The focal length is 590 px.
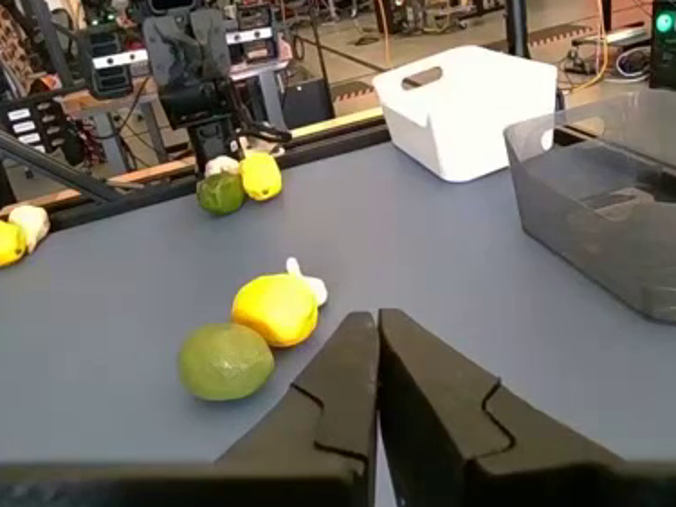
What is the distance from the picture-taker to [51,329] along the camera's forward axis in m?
0.50

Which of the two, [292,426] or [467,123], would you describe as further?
[467,123]

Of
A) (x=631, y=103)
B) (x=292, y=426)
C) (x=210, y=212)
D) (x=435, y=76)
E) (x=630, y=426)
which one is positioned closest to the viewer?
(x=292, y=426)

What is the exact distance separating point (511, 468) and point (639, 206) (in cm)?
31.4

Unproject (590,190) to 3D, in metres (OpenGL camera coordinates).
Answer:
(0.216, 0.054, -0.511)

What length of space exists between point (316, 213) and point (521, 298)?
10.18 inches

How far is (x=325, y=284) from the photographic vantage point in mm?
479

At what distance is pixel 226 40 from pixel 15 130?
1841 mm

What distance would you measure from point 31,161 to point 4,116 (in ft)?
5.28

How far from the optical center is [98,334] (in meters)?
0.47

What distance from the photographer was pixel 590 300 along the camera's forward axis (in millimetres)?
398

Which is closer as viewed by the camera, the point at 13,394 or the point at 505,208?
the point at 13,394

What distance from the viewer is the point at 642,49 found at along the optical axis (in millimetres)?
3860

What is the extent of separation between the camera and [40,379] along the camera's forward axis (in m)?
0.43

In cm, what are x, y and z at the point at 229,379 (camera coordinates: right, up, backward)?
(-6.5, -7.5, -34.7)

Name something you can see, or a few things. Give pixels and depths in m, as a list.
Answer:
- lemon [258, 177]: 0.649 m

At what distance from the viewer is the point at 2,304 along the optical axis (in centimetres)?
56.3

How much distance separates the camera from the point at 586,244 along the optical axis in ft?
1.27
